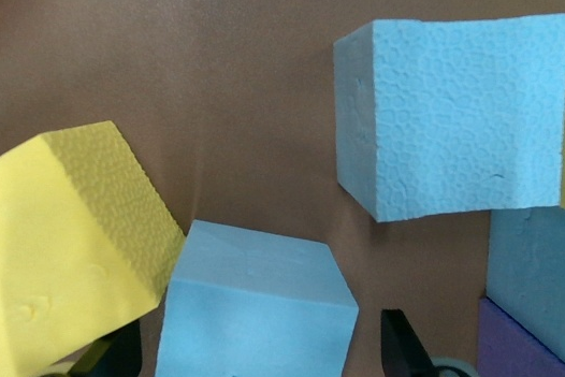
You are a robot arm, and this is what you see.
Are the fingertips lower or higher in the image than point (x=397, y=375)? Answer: The fingertips are higher in the image.
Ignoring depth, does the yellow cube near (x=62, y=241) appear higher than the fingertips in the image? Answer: Yes.
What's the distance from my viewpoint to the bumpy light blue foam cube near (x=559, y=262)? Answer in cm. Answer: About 15.3 centimetres.
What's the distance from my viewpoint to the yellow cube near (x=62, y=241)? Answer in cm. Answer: About 11.7 centimetres.
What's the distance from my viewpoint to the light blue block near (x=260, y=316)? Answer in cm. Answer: About 12.8 centimetres.
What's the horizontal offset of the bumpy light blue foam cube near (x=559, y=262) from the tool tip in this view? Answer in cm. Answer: 11.1 centimetres right, roughly.
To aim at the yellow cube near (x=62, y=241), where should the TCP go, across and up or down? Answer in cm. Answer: 5.4 centimetres left and 4.4 centimetres up, roughly.
